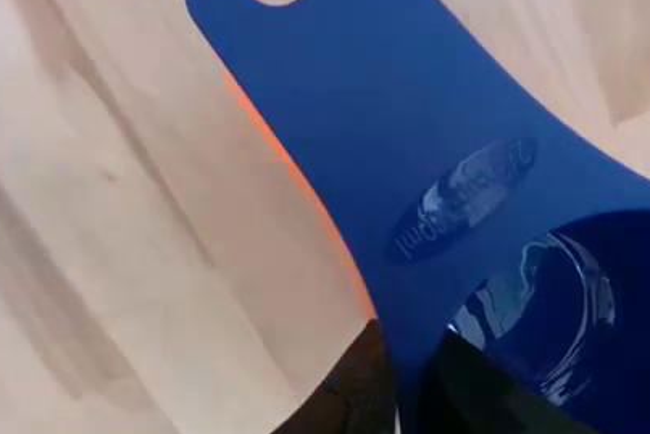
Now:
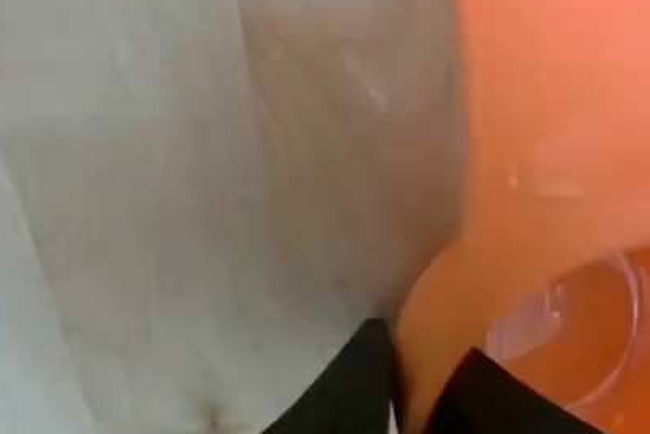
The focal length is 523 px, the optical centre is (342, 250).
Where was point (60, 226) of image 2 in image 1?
[258, 324]
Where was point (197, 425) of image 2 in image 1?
hidden
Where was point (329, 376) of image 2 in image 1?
on the gripper
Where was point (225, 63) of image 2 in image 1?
[317, 219]
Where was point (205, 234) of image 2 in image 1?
[332, 304]
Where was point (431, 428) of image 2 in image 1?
on the gripper
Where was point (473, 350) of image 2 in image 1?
on the gripper
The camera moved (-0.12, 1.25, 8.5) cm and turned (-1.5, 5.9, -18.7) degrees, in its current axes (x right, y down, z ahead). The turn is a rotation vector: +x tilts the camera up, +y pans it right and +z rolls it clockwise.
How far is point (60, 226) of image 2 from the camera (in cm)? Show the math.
In image 1: (258, 324)
Lens distortion: small
Without the rotation = (258, 324) rotated by (1.5, -5.9, 18.7) degrees = (185, 272)
Parallax in x = 185 − 60 = 125 px
Pixels from centre = 185 − 342 = -157 px
Depth = (focal length × move right − pixels from centre × move ahead) / parallax = (523 × (-0.12) − (-157) × 8.5) / 125 = (-62.76 − (-1334.5)) / 125 = 1271.74 / 125 = 10.2 cm
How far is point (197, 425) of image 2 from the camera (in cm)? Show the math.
In image 1: hidden, so can't triangulate
Depth ≈ 11.7 cm
